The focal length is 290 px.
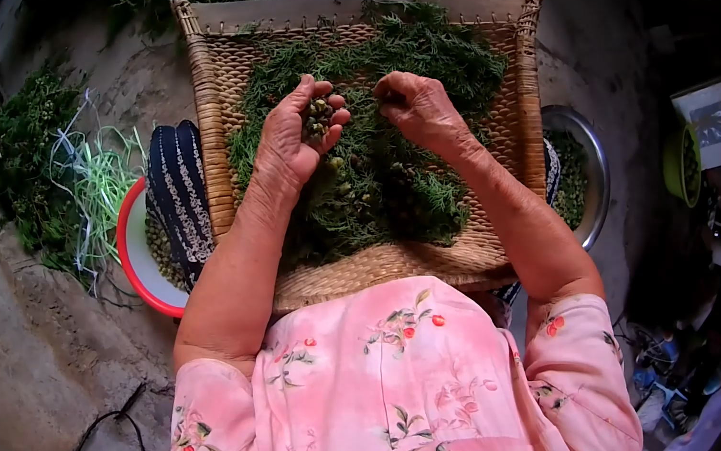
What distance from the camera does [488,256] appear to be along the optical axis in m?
0.384

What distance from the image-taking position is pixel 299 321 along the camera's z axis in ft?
0.923

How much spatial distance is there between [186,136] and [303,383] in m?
0.285

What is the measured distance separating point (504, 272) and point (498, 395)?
17.2cm

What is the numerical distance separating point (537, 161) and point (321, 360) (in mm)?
326

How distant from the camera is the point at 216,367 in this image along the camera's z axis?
0.210 m

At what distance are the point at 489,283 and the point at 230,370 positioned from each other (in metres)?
0.291

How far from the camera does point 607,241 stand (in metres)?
0.875

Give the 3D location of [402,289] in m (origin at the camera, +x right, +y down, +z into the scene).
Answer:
(0.044, 0.067, 0.301)

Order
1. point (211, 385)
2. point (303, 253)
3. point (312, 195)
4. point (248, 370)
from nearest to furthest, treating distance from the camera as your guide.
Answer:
point (211, 385) → point (248, 370) → point (312, 195) → point (303, 253)

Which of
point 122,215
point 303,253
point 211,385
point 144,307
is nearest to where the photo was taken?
point 211,385

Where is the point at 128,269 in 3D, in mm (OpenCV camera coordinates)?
(-592, 111, 571)

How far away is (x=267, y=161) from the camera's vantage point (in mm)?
270

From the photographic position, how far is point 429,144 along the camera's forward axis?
28.2 cm

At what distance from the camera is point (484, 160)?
27.0 cm

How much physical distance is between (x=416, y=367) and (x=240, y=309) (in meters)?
0.168

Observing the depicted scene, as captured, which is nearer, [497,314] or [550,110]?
[497,314]

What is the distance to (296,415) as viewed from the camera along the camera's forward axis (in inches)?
7.37

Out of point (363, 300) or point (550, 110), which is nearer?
point (363, 300)

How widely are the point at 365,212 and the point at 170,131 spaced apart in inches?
10.60

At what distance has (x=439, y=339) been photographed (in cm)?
25.2

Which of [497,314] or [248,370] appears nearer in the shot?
[248,370]

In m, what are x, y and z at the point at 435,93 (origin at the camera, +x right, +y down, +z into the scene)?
(0.077, -0.135, 0.274)
